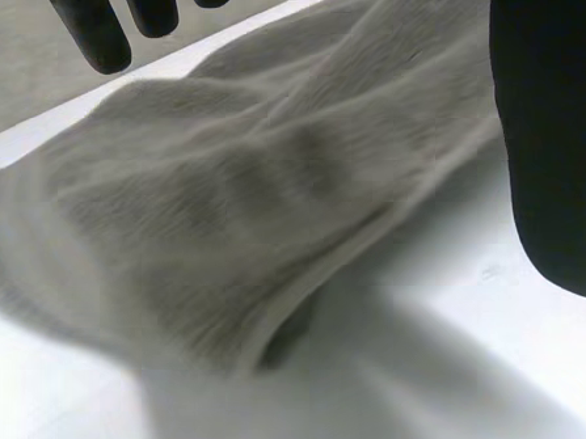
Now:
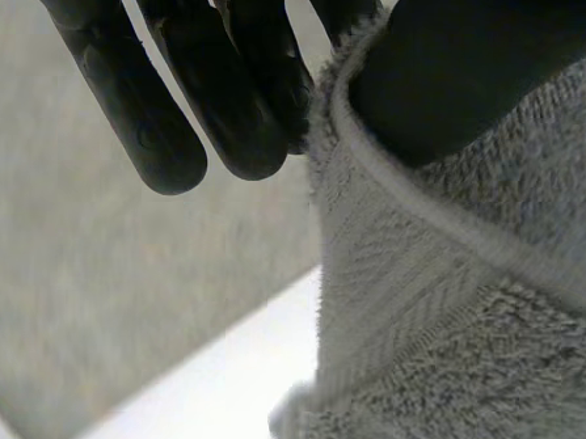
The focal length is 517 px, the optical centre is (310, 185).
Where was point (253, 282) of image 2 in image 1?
[6, 98]
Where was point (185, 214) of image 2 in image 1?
out of view
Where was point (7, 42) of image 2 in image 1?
out of view
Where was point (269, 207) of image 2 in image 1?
[31, 16]
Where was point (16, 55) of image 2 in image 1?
out of view
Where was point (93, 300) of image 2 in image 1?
out of view
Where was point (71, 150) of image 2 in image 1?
out of view
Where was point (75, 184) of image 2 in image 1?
out of view
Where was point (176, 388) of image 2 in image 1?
out of view
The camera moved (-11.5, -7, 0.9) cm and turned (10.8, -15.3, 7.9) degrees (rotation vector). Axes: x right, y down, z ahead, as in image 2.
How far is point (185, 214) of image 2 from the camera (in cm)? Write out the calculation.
Same point in image 1: out of view, so can't triangulate
Depth by eye ≈ 65.1 cm
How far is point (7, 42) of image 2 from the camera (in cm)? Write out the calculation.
Same point in image 1: out of view, so can't triangulate
Depth by eye ≈ 58.2 cm
